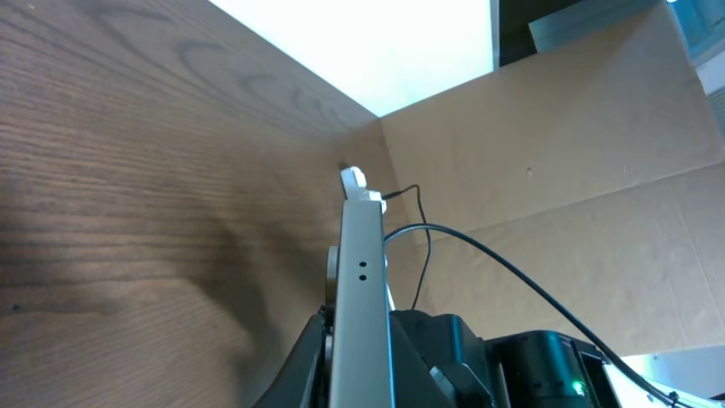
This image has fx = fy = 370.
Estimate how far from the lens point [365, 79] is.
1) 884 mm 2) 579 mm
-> 1) 884 mm
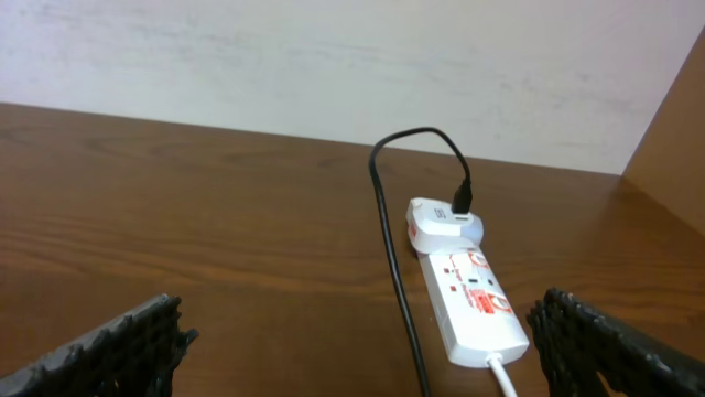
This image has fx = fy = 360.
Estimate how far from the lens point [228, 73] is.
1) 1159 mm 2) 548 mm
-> 2) 548 mm
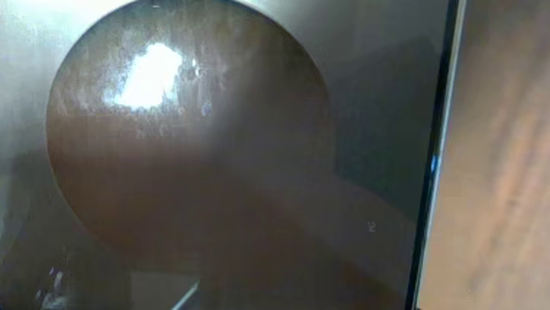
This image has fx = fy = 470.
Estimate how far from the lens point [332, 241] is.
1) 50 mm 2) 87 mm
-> 2) 87 mm
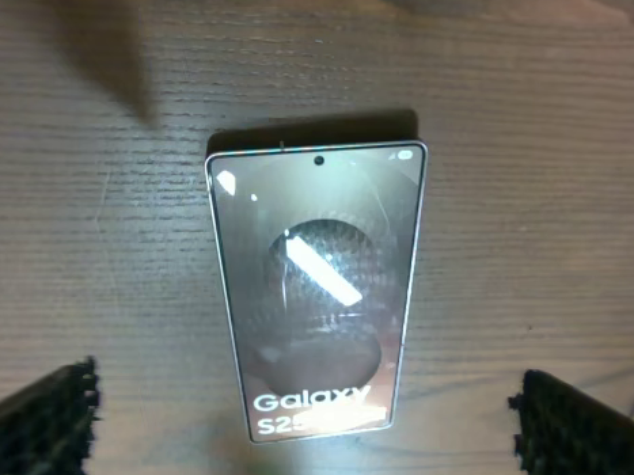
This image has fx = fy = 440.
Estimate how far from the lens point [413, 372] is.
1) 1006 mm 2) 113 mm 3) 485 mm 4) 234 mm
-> 4) 234 mm
